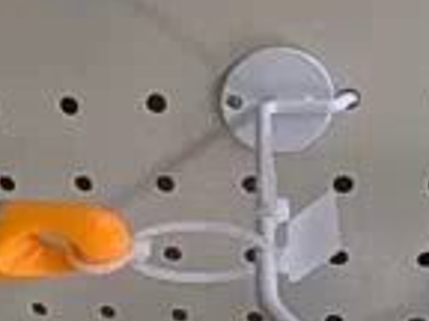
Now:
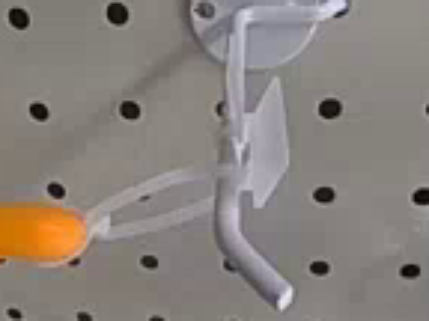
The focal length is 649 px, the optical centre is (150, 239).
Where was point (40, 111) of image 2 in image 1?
[84, 183]
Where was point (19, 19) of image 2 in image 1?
[69, 106]
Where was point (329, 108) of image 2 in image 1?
[342, 183]
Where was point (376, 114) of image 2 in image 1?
[384, 189]
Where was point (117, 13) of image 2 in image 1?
[156, 102]
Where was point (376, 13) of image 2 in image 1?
[383, 105]
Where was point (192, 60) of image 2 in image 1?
[220, 142]
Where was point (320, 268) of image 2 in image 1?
out of view
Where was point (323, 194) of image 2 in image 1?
[338, 257]
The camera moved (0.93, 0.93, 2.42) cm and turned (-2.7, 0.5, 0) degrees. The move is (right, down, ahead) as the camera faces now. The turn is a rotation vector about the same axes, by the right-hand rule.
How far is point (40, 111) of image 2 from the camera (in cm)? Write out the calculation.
Match in image 1: (84, 183)
Lens distortion: small
Without the rotation = (84, 183) rotated by (2.7, -0.5, 0) degrees = (78, 152)
Shift in y = 152 - 111 = 41 px
Pixels from centre = 152 - 239 = -87 px
Depth = (focal length * move down - pixels from centre * move ahead) / shift = (649 * 0.93 - (-87) * 2.42) / 41 = (603.57 - (-210.54)) / 41 = 814.11 / 41 = 19.9 cm
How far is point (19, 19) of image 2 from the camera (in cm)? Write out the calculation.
Match in image 1: (69, 106)
Lens distortion: small
Without the rotation = (69, 106) rotated by (2.7, -0.5, 0) degrees = (62, 74)
Shift in y = 74 - 19 = 55 px
Pixels from centre = 74 - 239 = -165 px
Depth = (focal length * move down - pixels from centre * move ahead) / shift = (649 * 0.93 - (-165) * 2.42) / 55 = (603.57 - (-399.3)) / 55 = 1002.87 / 55 = 18.2 cm
